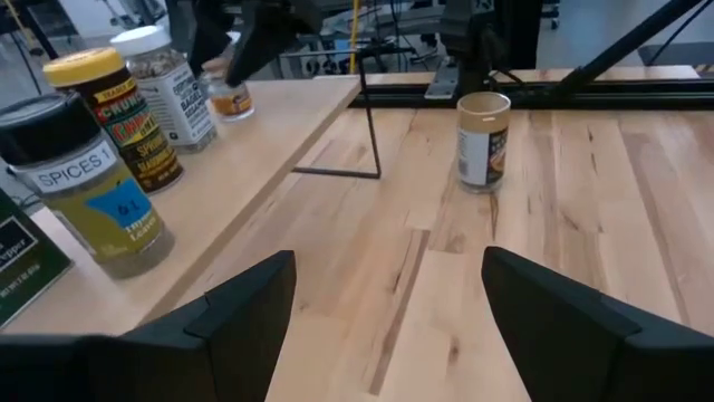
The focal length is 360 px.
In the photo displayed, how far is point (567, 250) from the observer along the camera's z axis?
1.211 ft

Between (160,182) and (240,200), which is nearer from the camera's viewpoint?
(240,200)

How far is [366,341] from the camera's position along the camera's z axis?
0.326m

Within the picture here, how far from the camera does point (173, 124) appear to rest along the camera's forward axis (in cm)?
32.9

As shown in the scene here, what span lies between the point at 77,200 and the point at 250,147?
0.535ft

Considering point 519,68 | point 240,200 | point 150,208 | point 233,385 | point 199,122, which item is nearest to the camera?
point 233,385

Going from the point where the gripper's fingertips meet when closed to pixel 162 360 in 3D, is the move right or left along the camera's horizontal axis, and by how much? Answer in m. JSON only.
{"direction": "left", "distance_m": 0.036}

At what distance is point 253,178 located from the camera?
294 millimetres

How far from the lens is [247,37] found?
333 mm

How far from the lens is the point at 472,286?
35.4 centimetres

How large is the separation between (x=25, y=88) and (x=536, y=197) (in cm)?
436.4

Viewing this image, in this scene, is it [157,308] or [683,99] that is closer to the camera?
[157,308]

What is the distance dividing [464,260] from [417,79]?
20.58 inches

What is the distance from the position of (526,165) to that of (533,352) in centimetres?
45.9

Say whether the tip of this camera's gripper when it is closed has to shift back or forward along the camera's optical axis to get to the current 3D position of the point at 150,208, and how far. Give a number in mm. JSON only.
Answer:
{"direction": "forward", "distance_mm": 115}

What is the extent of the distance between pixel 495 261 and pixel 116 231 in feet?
0.678

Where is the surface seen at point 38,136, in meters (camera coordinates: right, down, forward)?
(-0.151, -0.032, 0.168)

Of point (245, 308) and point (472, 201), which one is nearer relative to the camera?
point (245, 308)

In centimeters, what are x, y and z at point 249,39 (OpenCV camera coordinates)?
(-10.3, -15.3, 33.4)

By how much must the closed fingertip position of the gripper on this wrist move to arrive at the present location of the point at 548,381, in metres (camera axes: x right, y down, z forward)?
(0.031, 0.019, -0.032)

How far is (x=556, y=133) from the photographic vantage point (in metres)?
0.543

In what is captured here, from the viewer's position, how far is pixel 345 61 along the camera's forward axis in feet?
9.855

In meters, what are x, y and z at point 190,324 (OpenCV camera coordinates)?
(-0.029, 0.021, 0.062)

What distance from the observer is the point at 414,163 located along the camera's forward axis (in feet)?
1.769

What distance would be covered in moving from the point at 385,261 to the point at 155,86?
0.276 m

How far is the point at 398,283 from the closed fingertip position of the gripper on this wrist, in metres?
0.271

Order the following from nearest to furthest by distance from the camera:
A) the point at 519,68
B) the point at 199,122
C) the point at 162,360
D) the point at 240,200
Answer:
the point at 162,360
the point at 240,200
the point at 199,122
the point at 519,68
